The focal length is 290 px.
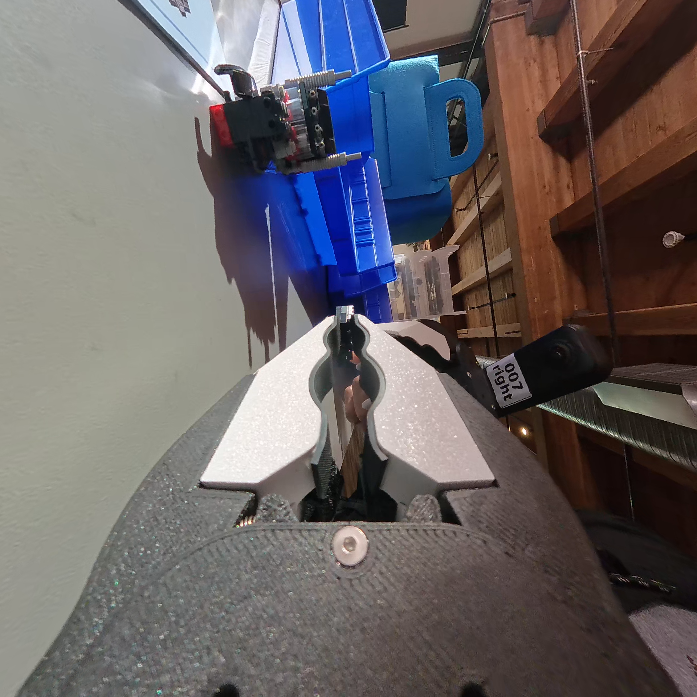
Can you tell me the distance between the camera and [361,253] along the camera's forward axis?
1.358 ft

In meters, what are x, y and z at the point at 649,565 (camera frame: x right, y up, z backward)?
(0.244, -0.176, -0.237)

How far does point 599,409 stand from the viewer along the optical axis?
7.480ft

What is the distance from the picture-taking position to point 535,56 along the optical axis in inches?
137.42

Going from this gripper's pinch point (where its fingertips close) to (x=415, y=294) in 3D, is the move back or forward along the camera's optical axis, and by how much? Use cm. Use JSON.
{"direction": "forward", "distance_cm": 166.1}

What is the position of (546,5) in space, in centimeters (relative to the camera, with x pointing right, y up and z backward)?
(215.7, 373.2, -317.9)

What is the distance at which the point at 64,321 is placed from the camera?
0.205 ft

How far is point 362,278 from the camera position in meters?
0.424

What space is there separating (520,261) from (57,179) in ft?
14.348

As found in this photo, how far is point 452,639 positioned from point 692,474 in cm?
354.0

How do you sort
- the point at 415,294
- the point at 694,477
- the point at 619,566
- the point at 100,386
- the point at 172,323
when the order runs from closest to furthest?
1. the point at 100,386
2. the point at 172,323
3. the point at 619,566
4. the point at 415,294
5. the point at 694,477

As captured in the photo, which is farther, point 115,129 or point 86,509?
point 115,129

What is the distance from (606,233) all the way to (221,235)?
4.205m

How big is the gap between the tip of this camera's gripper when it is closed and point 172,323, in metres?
0.081

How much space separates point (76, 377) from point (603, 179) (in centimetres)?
437.5

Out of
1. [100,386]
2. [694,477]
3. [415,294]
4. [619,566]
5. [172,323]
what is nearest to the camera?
[100,386]

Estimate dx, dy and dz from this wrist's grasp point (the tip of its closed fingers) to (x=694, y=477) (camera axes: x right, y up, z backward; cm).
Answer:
(262.9, -99.4, -206.9)

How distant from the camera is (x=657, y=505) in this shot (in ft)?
9.094

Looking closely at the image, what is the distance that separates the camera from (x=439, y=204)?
24.54 inches

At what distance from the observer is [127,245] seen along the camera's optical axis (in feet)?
0.268

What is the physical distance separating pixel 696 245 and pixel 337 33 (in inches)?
134.16

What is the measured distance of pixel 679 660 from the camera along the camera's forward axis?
0.569ft

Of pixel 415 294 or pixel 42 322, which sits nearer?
pixel 42 322

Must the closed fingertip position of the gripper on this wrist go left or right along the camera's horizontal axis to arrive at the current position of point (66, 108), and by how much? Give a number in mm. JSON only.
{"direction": "left", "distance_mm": 67}

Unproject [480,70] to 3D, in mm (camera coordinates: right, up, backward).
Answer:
(1999, 4193, -4418)

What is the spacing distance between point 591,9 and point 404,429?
4.995 meters

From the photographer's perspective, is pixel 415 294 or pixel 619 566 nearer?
pixel 619 566
